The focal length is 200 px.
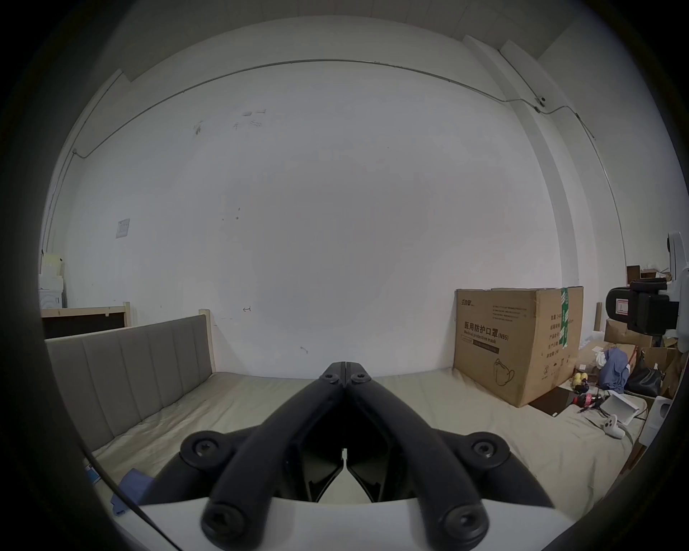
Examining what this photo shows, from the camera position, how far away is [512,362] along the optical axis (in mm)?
626

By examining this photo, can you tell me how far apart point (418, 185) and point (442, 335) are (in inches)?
37.55

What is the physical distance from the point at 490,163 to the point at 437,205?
754 mm

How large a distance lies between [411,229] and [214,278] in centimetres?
122.6

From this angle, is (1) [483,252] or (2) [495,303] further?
(1) [483,252]

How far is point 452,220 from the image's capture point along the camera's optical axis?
1.167 meters

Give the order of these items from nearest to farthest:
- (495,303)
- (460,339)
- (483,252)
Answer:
(495,303)
(460,339)
(483,252)

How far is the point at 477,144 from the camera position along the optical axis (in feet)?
3.969

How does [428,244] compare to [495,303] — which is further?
[428,244]

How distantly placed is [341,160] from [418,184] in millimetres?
519

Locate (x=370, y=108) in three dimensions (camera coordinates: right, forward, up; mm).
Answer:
(190, 1190, 1270)

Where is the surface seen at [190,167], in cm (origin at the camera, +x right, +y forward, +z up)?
(-116.3, 109.6, 82.2)

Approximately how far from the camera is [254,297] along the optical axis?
1.082 meters

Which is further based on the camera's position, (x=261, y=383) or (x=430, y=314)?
(x=430, y=314)

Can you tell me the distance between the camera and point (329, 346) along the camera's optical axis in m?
1.089

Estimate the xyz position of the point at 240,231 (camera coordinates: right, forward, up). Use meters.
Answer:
(-0.627, 1.096, 0.267)

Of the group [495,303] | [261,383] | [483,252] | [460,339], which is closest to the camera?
[495,303]

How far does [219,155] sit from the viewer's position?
43.83 inches

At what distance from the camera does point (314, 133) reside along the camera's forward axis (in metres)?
1.156

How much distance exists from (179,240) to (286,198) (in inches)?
31.66

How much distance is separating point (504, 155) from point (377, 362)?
2.000 meters

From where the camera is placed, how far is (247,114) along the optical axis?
1.145m

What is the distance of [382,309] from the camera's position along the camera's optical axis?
3.665 ft
